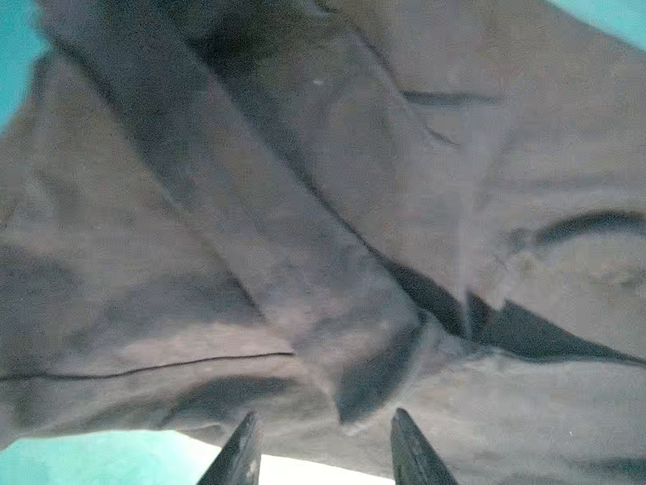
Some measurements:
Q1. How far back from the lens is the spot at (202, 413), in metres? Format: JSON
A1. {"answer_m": 0.142}

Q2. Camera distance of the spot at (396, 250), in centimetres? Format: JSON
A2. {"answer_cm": 13.8}

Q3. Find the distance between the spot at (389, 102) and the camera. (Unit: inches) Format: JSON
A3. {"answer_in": 4.9}

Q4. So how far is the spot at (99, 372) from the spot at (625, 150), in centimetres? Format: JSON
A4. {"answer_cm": 29.3}

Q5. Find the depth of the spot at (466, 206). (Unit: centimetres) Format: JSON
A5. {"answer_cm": 13.6}

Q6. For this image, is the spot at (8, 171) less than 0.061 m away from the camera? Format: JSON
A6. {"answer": false}

